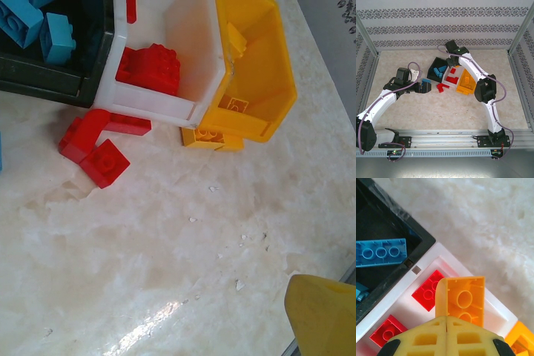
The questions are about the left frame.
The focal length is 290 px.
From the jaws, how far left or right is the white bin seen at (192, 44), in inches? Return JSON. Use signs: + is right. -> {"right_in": 2.2}
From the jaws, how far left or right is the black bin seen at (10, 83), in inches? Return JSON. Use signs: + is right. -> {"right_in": -4.1}
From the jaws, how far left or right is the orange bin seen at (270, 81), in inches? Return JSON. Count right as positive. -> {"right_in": 6.5}
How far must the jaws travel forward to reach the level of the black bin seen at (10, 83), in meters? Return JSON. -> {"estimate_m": 0.169}
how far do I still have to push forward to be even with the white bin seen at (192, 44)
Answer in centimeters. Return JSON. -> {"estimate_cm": 28.7}
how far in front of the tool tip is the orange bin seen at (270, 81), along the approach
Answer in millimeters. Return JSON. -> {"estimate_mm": 320}
